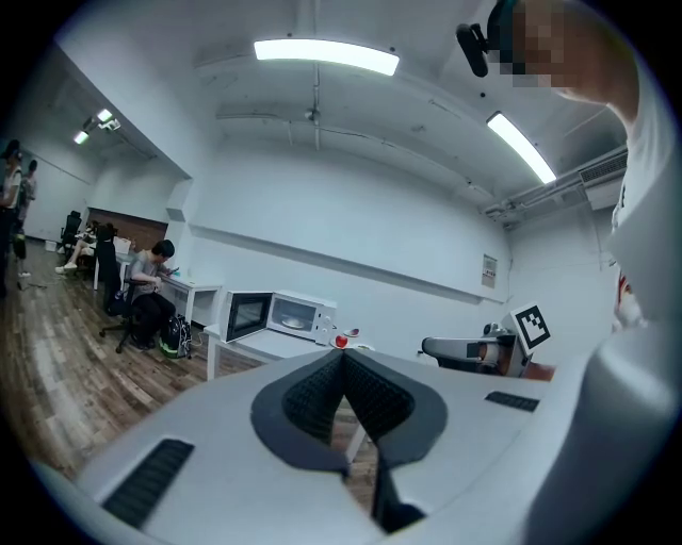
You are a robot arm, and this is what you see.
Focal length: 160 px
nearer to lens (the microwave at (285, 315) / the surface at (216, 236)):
microwave at (285, 315)
